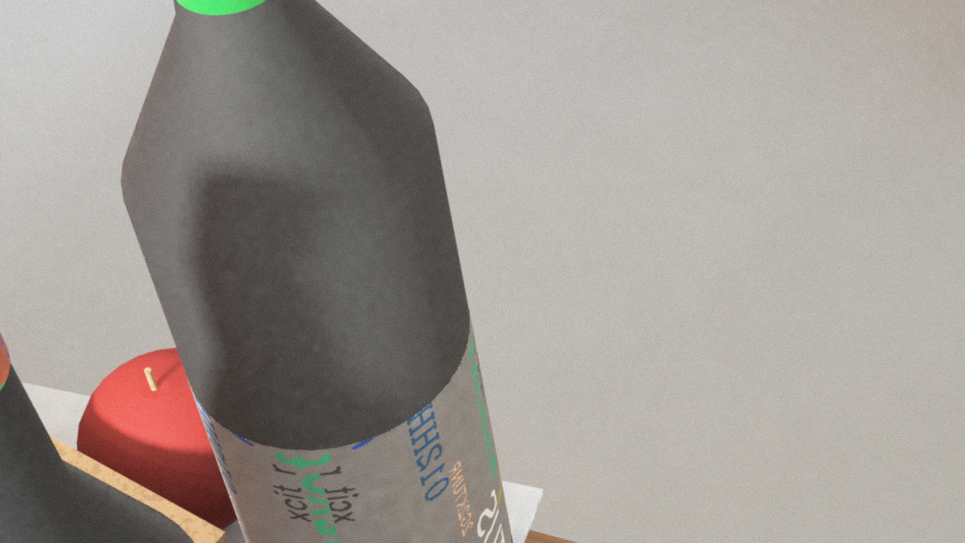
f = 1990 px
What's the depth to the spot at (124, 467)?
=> 71.0 centimeters
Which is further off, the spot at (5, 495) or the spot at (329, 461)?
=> The spot at (329, 461)
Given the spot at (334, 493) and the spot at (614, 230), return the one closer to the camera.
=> The spot at (334, 493)
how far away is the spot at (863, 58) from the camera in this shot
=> 177.4 centimeters
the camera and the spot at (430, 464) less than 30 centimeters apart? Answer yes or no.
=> No
